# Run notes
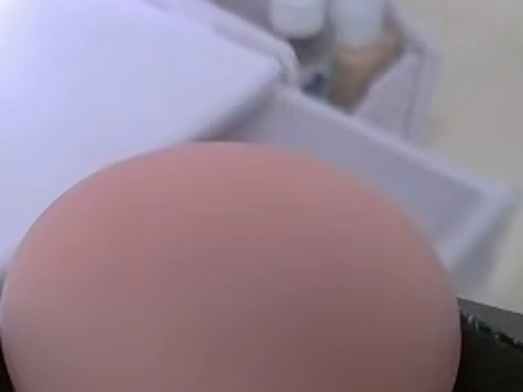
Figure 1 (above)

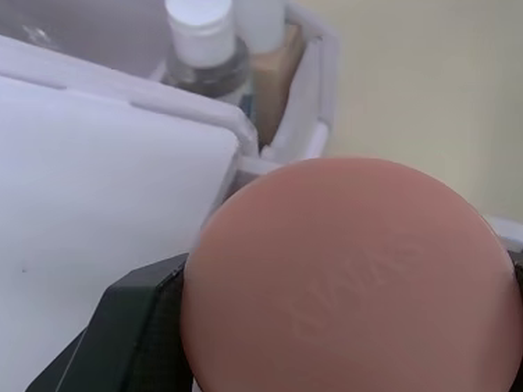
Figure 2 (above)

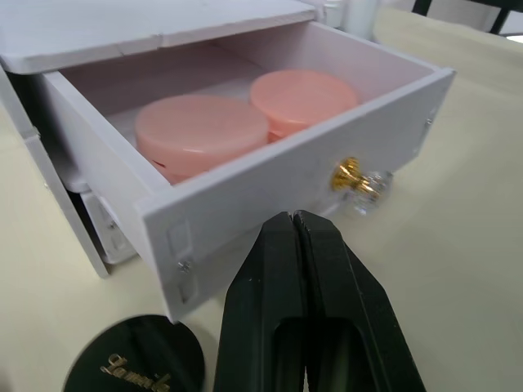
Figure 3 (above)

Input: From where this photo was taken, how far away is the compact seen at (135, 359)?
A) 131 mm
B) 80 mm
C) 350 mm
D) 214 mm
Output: A)
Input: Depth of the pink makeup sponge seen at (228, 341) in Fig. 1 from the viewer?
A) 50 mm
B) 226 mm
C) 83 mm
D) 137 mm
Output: C)
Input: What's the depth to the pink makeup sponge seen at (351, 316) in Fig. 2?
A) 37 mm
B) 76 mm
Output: B)
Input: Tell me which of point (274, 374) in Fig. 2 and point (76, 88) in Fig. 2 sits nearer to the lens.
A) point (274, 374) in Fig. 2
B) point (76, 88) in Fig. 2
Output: A)
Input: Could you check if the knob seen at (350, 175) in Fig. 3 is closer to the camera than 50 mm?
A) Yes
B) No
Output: B)
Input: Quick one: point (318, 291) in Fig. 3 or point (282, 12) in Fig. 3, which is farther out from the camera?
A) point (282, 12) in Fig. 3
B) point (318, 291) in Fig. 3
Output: A)
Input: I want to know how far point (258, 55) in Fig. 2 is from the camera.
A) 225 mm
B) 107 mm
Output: A)
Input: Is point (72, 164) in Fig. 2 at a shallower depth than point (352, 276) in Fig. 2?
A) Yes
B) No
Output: B)
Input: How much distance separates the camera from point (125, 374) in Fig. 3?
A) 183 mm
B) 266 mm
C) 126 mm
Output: C)
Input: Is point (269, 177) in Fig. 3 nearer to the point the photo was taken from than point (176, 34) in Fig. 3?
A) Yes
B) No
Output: A)
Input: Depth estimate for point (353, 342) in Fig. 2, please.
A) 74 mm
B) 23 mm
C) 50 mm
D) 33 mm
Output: A)
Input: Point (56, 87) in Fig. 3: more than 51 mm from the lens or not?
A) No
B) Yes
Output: B)
